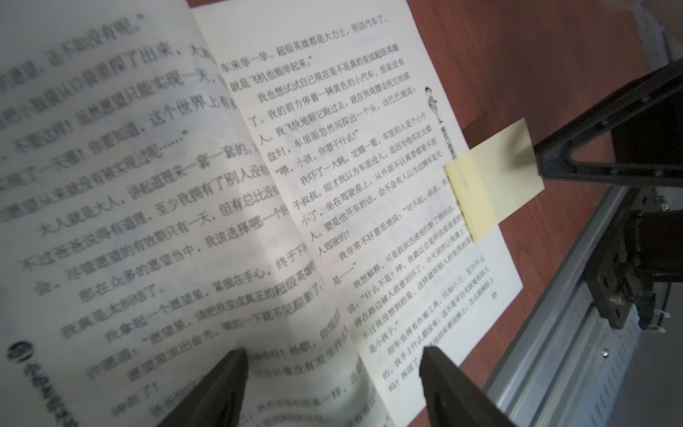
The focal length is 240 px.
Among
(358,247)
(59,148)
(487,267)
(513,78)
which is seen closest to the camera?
(59,148)

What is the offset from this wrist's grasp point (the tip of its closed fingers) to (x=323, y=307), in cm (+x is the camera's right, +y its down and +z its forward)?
(-0.6, -1.4, 0.7)

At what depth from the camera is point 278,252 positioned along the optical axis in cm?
9.6

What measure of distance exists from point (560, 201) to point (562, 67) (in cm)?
13.1

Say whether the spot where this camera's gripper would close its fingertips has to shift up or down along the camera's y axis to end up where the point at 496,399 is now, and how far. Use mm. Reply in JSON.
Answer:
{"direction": "down", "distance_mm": 74}

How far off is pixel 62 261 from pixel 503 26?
31.6 cm

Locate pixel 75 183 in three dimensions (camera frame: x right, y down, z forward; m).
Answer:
(-0.090, -0.011, 0.082)

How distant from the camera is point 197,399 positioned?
0.066m

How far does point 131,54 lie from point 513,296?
0.261 m

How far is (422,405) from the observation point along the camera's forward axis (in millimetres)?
146

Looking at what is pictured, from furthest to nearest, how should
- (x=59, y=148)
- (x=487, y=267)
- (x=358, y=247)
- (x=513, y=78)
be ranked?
(x=513, y=78) > (x=487, y=267) > (x=358, y=247) > (x=59, y=148)

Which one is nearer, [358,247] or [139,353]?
[139,353]

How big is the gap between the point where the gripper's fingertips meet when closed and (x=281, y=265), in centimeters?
3.9

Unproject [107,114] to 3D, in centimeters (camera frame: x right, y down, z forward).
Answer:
(-7.9, -3.3, 8.2)

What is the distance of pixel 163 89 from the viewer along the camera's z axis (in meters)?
0.085

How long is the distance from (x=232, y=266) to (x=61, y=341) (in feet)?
0.201

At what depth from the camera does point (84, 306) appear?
8.5cm

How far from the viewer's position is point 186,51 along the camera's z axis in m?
0.090

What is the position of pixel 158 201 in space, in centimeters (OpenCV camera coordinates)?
(-6.6, -0.5, 8.8)

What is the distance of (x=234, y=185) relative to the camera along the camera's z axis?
0.301 ft

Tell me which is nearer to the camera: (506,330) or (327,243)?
(327,243)

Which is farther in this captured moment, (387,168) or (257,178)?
(387,168)

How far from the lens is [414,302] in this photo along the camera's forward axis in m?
0.145

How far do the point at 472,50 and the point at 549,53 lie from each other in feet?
0.390

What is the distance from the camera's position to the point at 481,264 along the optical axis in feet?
0.565

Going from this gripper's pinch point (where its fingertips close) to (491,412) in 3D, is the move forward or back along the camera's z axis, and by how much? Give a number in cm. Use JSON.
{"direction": "back", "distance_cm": 3.3}
